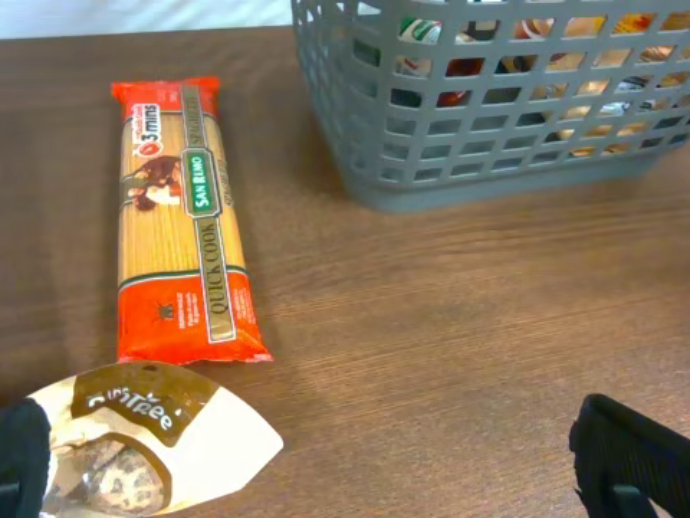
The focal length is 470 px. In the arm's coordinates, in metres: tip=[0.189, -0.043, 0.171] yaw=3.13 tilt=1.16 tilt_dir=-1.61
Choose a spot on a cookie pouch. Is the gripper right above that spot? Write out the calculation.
Cookie pouch: at (153, 441)
Going straight down, the gripper lands: below the image
Offset right in the image ≈ -0.075 m
Offset up in the image ≈ 0.039 m
Image right, in the arm's axes = (cos(yaw), sin(yaw)) = (cos(3.13), sin(3.13)) = (-1.000, 0.012)
Image up, in the arm's axes = (-sin(yaw), cos(yaw)) = (-0.012, -1.000)
Move = offset right × image right + offset up × image up = -0.075 × (-1.000, 0.012) + 0.039 × (-0.012, -1.000) = (0.075, -0.040) m
Target = tip + move = (0.189, -0.043) + (0.075, -0.040) = (0.264, -0.083) m
Length of the move = √(0.075² + (-0.040)²) = 0.085 m
Lined up (within 0.02 m)? 0.085 ≥ 0.02, so no
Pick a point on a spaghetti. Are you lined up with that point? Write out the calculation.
Spaghetti: at (181, 216)
Going straight down, the gripper lands: below the image
Offset right in the image ≈ -0.101 m
Offset up in the image ≈ 0.206 m
Image right, in the arm's axes = (cos(yaw), sin(yaw)) = (cos(3.13), sin(3.13)) = (-1.000, 0.012)
Image up, in the arm's axes = (-sin(yaw), cos(yaw)) = (-0.012, -1.000)
Move = offset right × image right + offset up × image up = -0.101 × (-1.000, 0.012) + 0.206 × (-0.012, -1.000) = (0.099, -0.207) m
Target = tip + move = (0.189, -0.043) + (0.099, -0.207) = (0.288, -0.250) m
Length of the move = √(0.099² + (-0.207)²) = 0.229 m
Lined up (within 0.02 m)? 0.229 ≥ 0.02, so no
